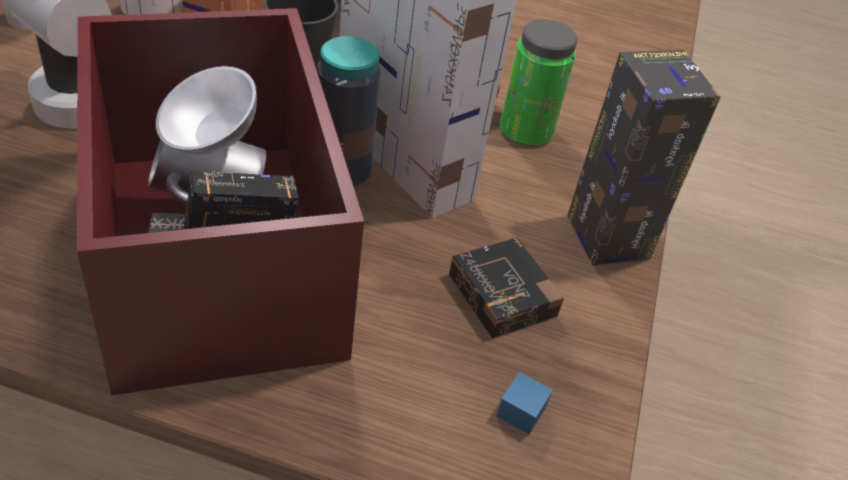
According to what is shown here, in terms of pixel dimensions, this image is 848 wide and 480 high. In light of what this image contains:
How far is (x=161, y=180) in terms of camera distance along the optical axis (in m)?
0.776

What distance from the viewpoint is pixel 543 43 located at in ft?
3.001

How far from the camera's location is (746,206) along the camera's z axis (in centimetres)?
197.5

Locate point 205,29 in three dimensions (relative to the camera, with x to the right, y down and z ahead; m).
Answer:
(-0.207, -0.199, 0.818)

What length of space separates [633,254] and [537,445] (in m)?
0.254

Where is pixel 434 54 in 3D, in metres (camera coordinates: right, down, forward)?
(0.010, -0.170, 0.792)

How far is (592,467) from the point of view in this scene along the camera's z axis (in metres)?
0.713

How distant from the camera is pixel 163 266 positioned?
0.620 meters

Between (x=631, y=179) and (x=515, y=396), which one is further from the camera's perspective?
(x=631, y=179)

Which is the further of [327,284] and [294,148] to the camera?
[294,148]

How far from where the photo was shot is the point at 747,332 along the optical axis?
1.700m

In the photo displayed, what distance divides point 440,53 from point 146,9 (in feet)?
1.565

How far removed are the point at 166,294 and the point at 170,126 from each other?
0.636 feet

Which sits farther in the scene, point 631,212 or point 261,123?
point 261,123

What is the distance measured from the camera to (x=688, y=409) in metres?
1.551

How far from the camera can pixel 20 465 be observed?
132.8 cm

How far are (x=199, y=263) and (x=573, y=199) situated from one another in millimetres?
430
